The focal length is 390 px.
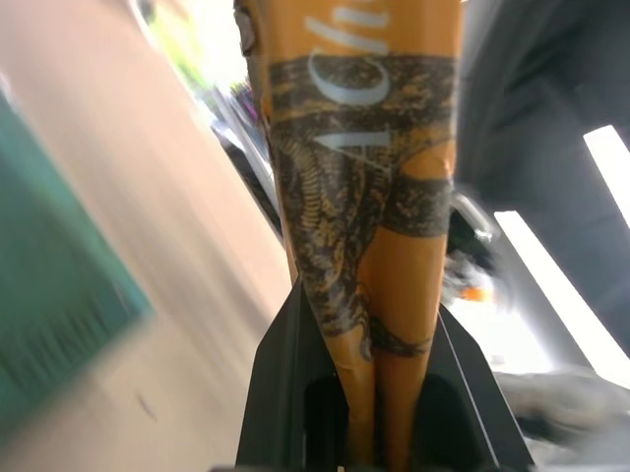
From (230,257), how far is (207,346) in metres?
0.148

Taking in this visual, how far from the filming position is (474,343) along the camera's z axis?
67 mm

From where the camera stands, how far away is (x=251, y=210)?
0.595m

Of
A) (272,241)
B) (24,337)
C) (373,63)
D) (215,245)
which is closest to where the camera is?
(373,63)

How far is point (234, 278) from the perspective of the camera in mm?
394

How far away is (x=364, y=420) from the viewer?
0.061 metres

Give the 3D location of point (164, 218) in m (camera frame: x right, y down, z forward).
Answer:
(-0.129, -0.016, 0.332)

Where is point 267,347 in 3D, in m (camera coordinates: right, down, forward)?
(-0.008, 0.019, 0.066)

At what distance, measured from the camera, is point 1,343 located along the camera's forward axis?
4.89 inches

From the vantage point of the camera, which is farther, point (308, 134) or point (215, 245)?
point (215, 245)

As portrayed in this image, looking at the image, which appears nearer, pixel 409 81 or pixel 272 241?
pixel 409 81

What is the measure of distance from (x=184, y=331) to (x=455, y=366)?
236 mm

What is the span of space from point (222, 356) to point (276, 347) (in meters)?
0.248

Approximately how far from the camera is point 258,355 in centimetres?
6.6

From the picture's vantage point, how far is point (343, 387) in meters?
0.060

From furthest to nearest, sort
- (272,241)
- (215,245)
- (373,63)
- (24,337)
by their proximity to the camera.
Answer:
(272,241) → (215,245) → (24,337) → (373,63)

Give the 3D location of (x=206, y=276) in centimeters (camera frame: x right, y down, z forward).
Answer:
(-9.6, 3.4, 34.2)

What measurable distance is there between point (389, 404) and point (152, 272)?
243mm

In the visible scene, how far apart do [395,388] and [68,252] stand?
16.2 cm

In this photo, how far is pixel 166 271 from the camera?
0.287 m

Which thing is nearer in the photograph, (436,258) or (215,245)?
(436,258)

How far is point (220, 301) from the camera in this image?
34.0 centimetres
